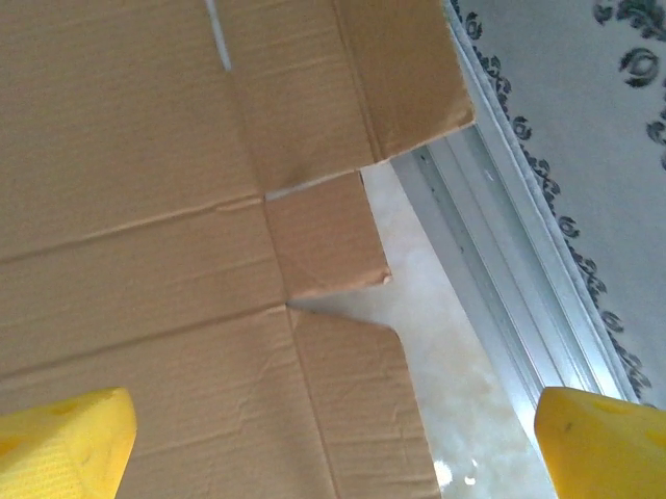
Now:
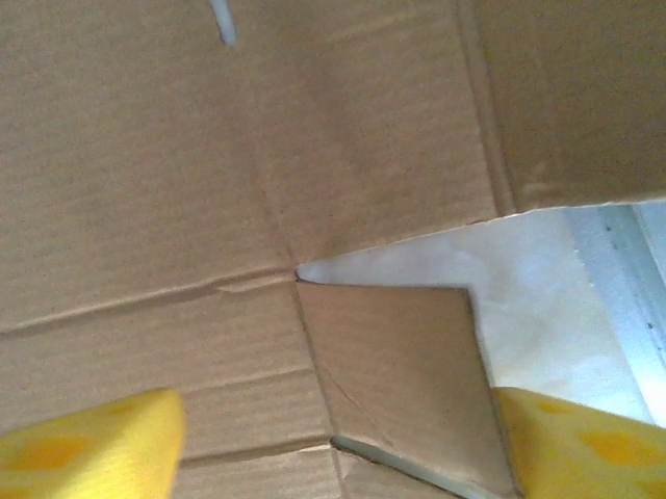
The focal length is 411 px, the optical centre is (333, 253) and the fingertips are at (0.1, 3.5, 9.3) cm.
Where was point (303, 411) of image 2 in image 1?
[268, 285]
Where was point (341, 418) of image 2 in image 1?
[293, 284]
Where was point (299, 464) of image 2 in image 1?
[266, 321]
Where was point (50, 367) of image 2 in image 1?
[103, 271]
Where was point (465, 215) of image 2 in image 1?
[358, 163]
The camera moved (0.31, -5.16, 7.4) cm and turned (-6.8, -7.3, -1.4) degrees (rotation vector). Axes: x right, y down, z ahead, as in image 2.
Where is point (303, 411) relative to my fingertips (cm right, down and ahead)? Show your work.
Same point in image 1: (268, 285)
Lens distortion: small
Corrected for the turn = (268, 285) rotated by (6.8, 7.3, 1.4) degrees = (321, 235)
Shift in y = 235 − 411 = -176 px
Pixels from centre = 235 − 253 = -18 px
Depth = (focal length × move down − pixels from centre × move ahead) / shift = (411 × (-5.16) − (-18) × 7.4) / (-176) = (-2120.76 − (-133.2)) / (-176) = -1987.56 / (-176) = 11.3 cm
Right of the camera = (x − centre x) × depth / focal length = (303 − 333) × 11.3 / 411 = -0.8 cm
Down from the camera = (y − centre y) × depth / focal length = (411 − 253) × 11.3 / 411 = 4.3 cm
Offset = (right, down, depth) − fingertips = (-0.8, 4.3, 11.3) − (0.1, 3.5, 9.3) = (-0.9, 0.8, 2.0) cm
Between the fingers? maybe
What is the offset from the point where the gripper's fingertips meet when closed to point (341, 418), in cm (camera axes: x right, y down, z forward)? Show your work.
Same point in image 1: (293, 284)
Lens distortion: small
Corrected for the turn = (293, 284) rotated by (6.8, 7.3, 1.4) degrees = (345, 235)
Shift in y = 235 − 418 = -183 px
Pixels from centre = 235 − 253 = -18 px
Depth = (focal length × move down − pixels from centre × move ahead) / shift = (411 × (-5.16) − (-18) × 7.4) / (-183) = (-2120.76 − (-133.2)) / (-183) = -1987.56 / (-183) = 10.9 cm
Right of the camera = (x − centre x) × depth / focal length = (341 − 333) × 10.9 / 411 = 0.2 cm
Down from the camera = (y − centre y) × depth / focal length = (418 − 253) × 10.9 / 411 = 4.4 cm
Offset = (right, down, depth) − fingertips = (0.2, 4.4, 10.9) − (0.1, 3.5, 9.3) = (0.1, 0.9, 1.6) cm
Between the fingers? maybe
